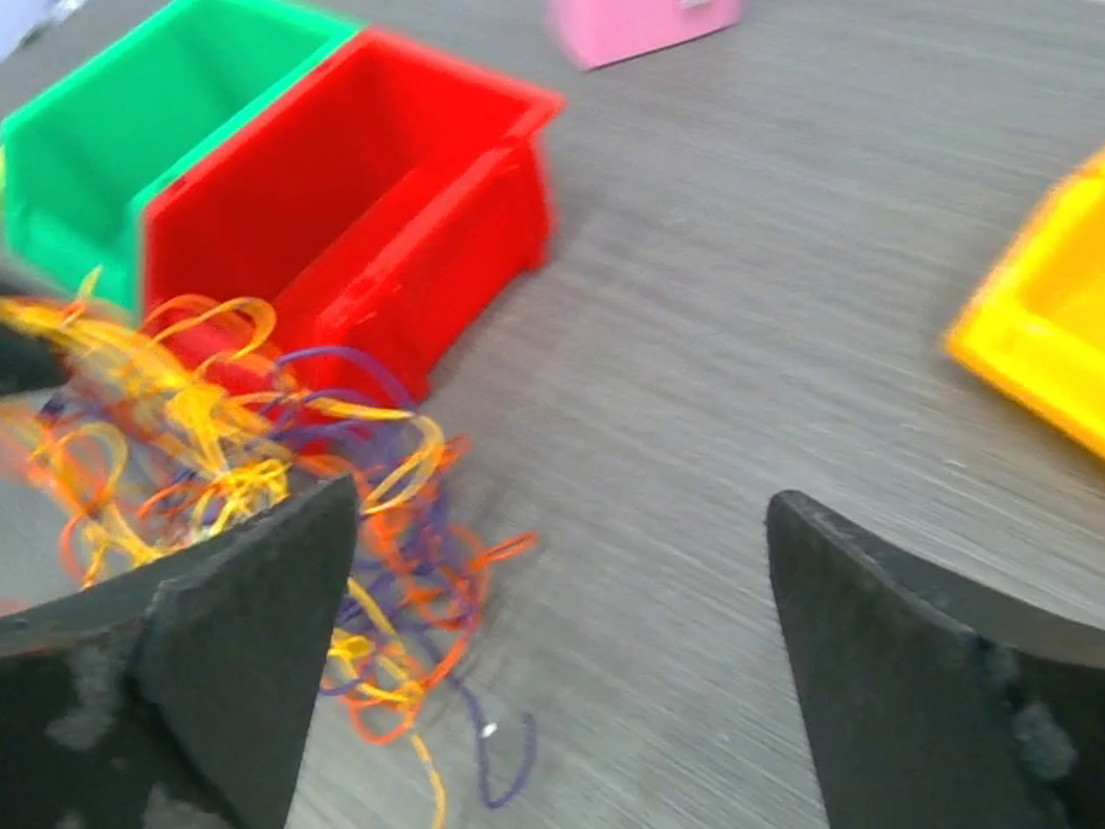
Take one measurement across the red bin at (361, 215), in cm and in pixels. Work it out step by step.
True size ≈ 15.2 cm
Opposite edges: (213, 152), (541, 262)
Size in the image = √((541 − 213)² + (262 − 152)²) = 346 px
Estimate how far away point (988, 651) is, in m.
0.071
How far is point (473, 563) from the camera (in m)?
0.297
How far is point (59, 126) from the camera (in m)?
0.372
